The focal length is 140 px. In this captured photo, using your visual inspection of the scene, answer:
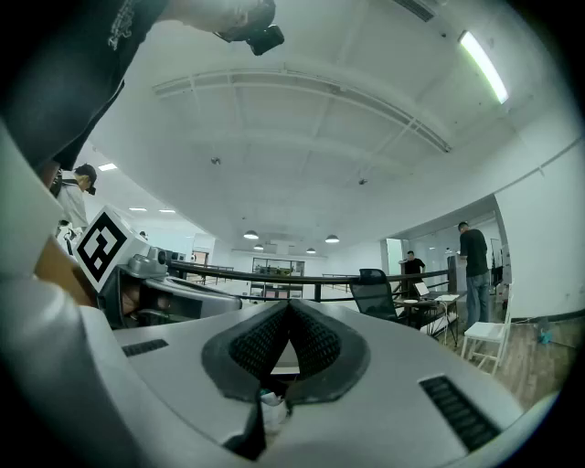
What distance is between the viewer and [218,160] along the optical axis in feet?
7.17

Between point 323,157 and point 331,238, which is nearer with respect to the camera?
point 323,157

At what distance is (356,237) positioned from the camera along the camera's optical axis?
5120 mm

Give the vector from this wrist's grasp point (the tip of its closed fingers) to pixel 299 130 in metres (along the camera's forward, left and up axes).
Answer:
(2.180, -0.160, 1.984)

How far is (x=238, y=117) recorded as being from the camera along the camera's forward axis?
6.540 feet

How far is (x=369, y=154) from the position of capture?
263.2 centimetres

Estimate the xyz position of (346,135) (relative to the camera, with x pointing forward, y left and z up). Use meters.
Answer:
(2.278, -1.087, 1.874)

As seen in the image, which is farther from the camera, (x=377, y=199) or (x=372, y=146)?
(x=377, y=199)

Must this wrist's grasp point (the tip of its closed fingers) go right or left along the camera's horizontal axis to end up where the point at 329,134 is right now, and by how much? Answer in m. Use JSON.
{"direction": "right", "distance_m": 0.752}

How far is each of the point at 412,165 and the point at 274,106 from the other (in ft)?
11.28

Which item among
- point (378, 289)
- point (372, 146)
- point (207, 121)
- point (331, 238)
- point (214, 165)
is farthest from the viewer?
point (331, 238)

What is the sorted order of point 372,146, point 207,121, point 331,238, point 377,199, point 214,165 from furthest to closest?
point 331,238 > point 377,199 > point 214,165 > point 372,146 > point 207,121

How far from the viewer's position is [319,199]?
4.44 metres

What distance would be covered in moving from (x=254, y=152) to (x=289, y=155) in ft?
2.58

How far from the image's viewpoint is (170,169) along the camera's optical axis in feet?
9.11

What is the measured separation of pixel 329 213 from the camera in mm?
5191

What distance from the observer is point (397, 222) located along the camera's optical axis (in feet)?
10.73

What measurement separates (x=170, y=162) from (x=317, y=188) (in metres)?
4.09

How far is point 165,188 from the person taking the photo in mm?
3028

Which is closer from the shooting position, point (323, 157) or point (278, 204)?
point (323, 157)

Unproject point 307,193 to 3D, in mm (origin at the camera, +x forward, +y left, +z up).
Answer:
(4168, -503, 1182)

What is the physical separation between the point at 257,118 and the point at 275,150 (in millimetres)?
803

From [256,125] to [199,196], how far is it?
2.95 meters

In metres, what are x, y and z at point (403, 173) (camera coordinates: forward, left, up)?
(2.922, -2.991, 1.554)

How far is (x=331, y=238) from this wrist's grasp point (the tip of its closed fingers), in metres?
4.97

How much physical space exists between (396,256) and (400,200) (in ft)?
6.93

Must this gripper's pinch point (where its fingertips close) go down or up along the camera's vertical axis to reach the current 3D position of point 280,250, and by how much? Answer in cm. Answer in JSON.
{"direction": "down", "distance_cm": 91.8}
